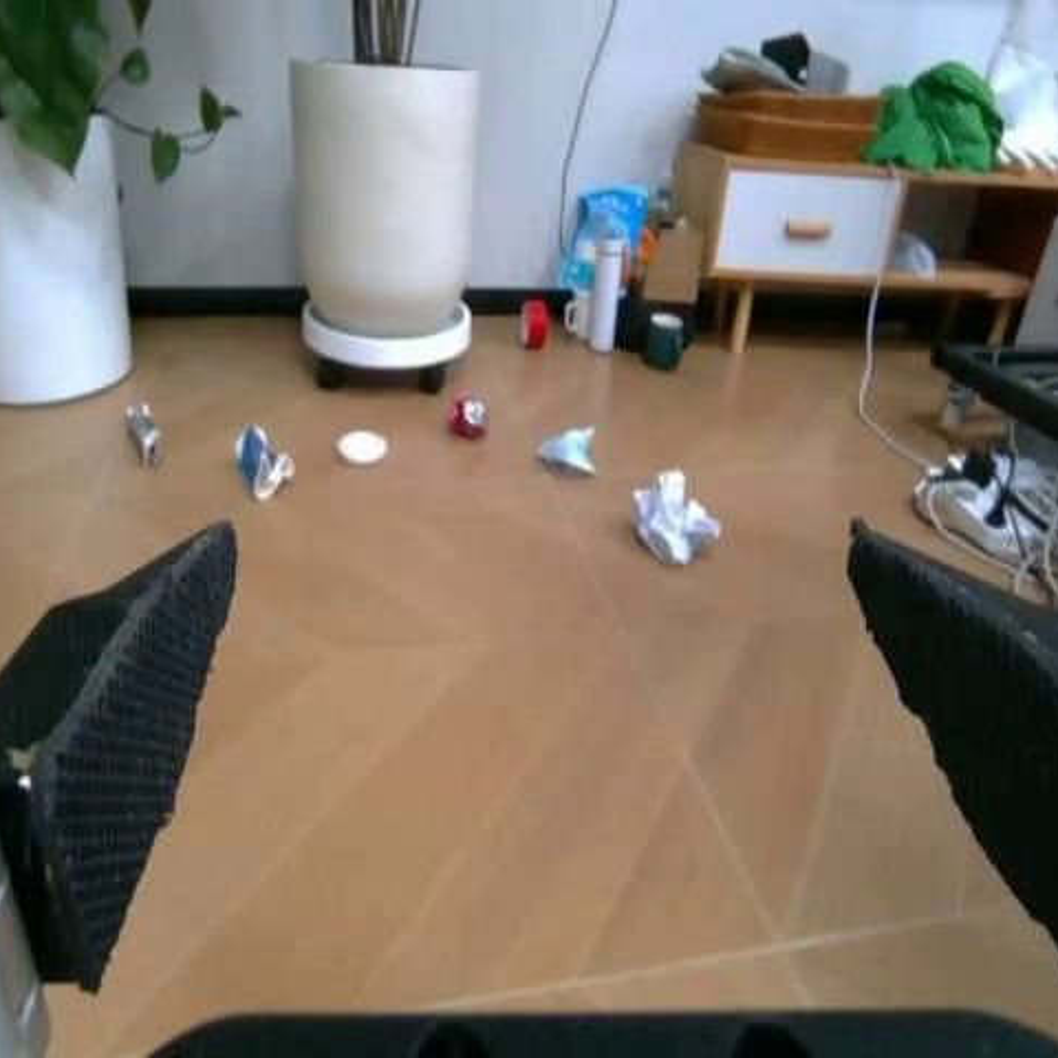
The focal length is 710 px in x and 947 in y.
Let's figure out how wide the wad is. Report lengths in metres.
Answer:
0.11 m
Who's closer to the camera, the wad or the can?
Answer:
the wad
